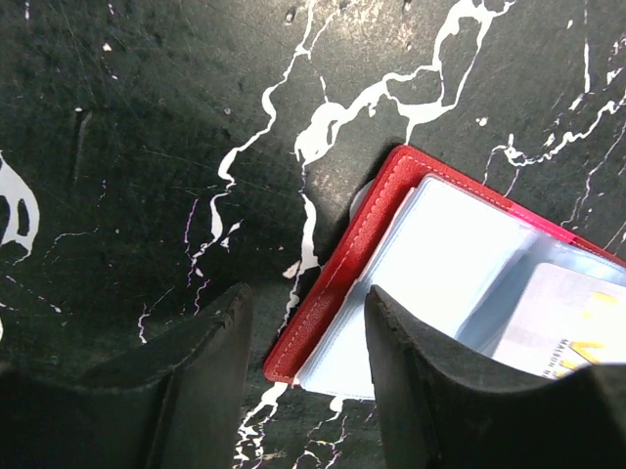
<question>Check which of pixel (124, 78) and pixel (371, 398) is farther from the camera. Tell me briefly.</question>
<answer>Pixel (371, 398) is the more distant one.</answer>
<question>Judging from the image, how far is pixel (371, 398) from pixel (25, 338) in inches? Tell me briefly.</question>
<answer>That's roughly 5.2 inches.</answer>
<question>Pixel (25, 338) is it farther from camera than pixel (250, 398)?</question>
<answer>no</answer>
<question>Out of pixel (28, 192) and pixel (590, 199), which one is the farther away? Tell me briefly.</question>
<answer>Looks like pixel (590, 199).</answer>
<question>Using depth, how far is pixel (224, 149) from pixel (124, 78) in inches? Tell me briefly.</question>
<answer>My estimate is 1.2 inches.</answer>
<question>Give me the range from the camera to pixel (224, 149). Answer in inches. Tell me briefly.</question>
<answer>4.9 inches, roughly.</answer>
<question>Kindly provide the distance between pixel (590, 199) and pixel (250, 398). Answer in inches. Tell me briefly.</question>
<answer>6.5 inches</answer>
